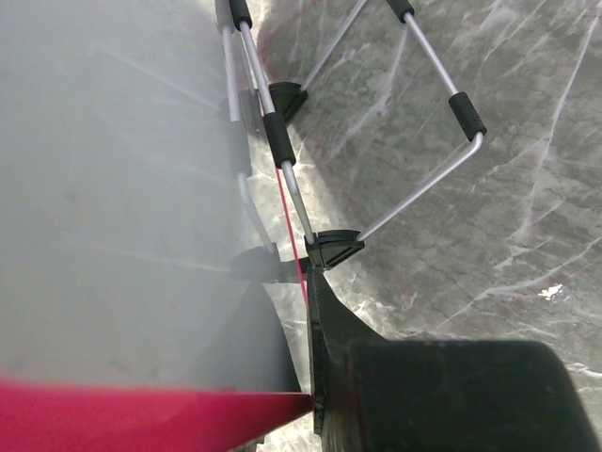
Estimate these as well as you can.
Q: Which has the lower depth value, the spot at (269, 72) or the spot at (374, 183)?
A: spot at (374, 183)
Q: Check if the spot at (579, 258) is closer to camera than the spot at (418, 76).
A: yes
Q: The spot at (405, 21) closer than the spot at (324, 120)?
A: yes
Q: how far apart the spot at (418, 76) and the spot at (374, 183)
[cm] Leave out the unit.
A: 7.9
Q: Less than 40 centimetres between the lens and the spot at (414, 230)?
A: yes
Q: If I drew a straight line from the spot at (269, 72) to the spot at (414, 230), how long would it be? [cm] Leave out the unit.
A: 23.0
